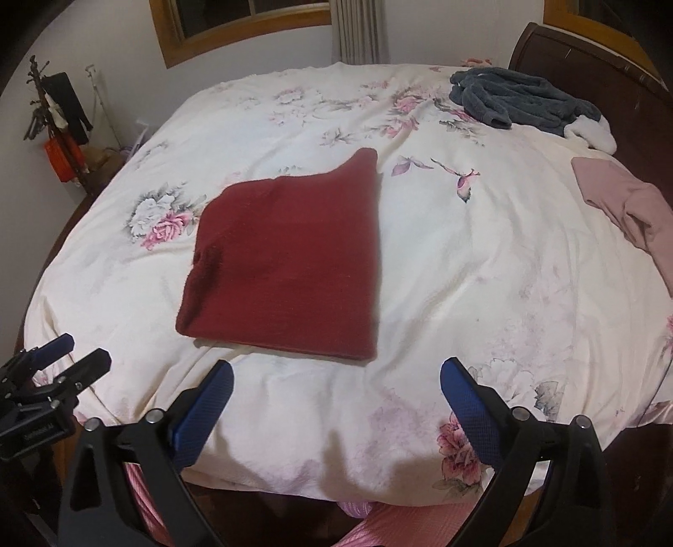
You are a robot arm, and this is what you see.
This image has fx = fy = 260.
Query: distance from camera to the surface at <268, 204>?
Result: Approx. 302mm
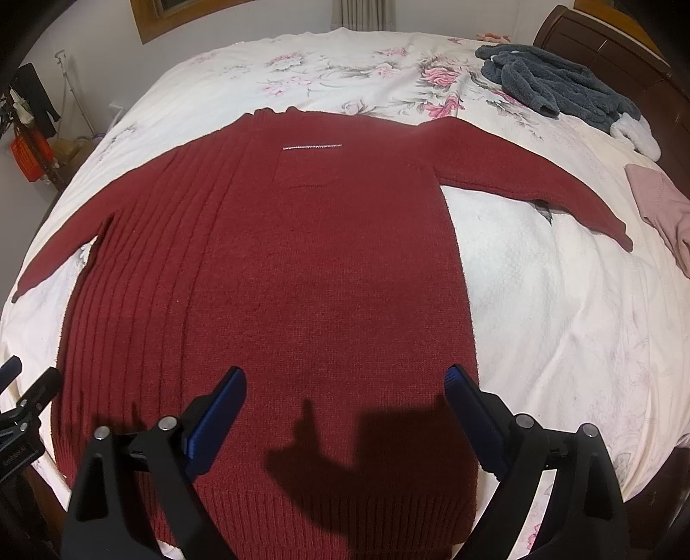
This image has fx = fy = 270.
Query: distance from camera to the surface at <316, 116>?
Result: Approx. 369mm
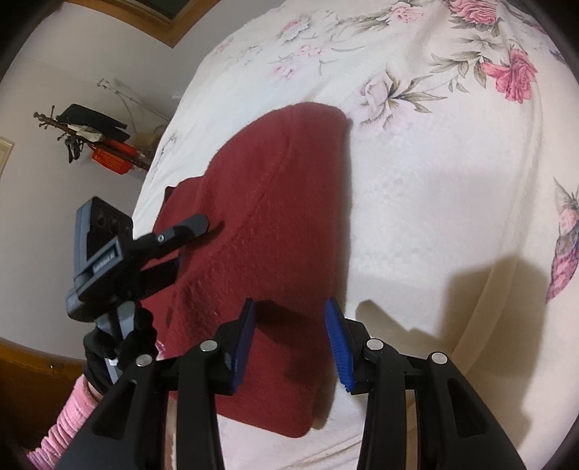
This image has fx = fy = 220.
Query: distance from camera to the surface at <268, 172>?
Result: Approx. 164mm
